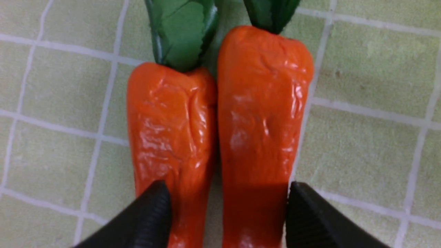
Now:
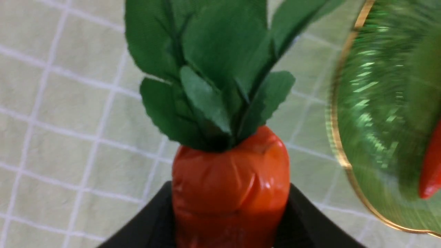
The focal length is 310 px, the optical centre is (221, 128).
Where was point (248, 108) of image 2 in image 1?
moved
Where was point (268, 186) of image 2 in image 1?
moved
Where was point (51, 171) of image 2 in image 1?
[34, 189]
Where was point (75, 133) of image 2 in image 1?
[68, 127]
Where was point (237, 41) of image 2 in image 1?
moved
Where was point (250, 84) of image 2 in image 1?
moved
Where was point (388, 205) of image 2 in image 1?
out of view
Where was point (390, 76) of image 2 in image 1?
out of view
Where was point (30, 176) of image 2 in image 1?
[9, 198]
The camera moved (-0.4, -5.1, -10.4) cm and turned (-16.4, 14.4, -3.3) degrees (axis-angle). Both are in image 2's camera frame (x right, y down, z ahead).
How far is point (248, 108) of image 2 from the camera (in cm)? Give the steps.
Same point in image 1: it moved, so can't triangulate
Estimated depth ≈ 8.7 cm
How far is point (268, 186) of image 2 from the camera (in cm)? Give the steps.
Same point in image 1: it moved, so can't triangulate
Estimated depth ≈ 8.5 cm
